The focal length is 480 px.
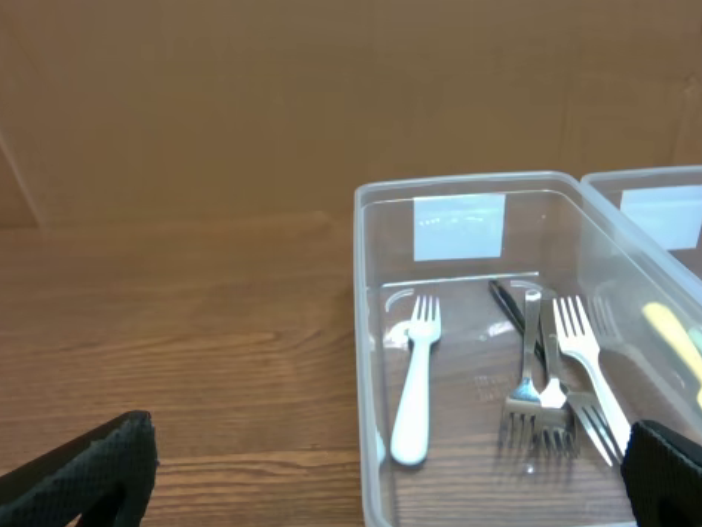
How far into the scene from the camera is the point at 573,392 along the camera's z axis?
12.07 inches

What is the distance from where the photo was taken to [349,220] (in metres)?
0.587

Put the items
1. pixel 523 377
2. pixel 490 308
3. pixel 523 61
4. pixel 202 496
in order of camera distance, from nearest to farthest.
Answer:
pixel 202 496, pixel 523 377, pixel 490 308, pixel 523 61

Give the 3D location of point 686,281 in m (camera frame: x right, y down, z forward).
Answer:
(0.188, 0.010, 0.254)

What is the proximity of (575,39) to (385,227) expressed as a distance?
0.320 m

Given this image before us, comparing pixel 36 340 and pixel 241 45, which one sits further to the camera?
pixel 241 45

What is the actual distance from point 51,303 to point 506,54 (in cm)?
53.4

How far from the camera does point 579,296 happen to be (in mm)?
390

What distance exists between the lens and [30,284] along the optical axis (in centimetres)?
51.7

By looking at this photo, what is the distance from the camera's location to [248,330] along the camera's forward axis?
0.415 metres

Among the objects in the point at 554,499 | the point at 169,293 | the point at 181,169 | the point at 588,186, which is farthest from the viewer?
the point at 181,169

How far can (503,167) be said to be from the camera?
1.928 ft

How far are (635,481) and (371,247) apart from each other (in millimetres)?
348

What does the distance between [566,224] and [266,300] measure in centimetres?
27.5

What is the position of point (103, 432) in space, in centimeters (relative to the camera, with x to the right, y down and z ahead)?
(-4.2, 2.9, 8.5)

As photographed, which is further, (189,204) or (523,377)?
(189,204)

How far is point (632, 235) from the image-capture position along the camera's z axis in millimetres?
301

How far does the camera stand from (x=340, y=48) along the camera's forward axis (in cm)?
52.9

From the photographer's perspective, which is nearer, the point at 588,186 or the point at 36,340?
the point at 588,186

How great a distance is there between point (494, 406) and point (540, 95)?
392 mm

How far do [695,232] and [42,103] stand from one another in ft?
2.288

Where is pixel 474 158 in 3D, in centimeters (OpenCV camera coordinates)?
(15.2, -13.0, 58.3)

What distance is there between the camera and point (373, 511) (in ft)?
0.518
